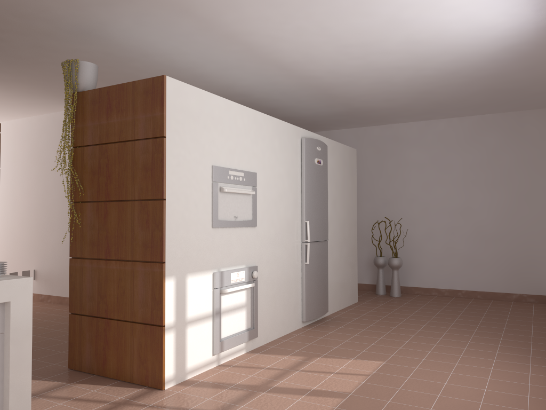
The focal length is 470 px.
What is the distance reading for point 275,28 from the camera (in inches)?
139

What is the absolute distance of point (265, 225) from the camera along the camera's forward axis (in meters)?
4.13

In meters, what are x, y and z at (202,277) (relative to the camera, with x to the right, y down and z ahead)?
(-0.50, 0.51, 3.34)

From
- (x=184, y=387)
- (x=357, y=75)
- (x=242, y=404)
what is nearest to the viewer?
(x=242, y=404)

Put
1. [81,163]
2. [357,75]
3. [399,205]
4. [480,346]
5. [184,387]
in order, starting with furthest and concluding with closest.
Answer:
[399,205]
[357,75]
[480,346]
[81,163]
[184,387]

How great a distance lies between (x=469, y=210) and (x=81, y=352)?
5.24 m

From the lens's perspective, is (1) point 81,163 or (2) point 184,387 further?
(1) point 81,163

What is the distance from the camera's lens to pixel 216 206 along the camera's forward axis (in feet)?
11.4

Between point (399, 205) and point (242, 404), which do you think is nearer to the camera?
point (242, 404)

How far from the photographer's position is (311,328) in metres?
4.68

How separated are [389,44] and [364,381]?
103 inches

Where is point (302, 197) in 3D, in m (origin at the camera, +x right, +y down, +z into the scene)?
(0.29, -0.07, 4.75)

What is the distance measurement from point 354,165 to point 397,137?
4.11 feet

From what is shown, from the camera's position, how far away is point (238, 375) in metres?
3.25

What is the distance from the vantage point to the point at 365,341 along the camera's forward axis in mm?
4161

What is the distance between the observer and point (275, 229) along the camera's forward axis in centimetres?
428

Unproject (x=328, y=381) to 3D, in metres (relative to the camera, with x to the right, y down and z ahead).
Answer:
(0.36, 1.17, 3.13)

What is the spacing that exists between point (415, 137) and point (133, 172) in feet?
16.0

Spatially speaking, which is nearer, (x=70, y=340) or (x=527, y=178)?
(x=70, y=340)

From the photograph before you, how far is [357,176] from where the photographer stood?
7.31 meters

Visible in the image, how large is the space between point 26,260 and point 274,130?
4.25 metres

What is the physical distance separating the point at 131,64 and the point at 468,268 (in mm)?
5013

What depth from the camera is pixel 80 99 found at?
3419 mm
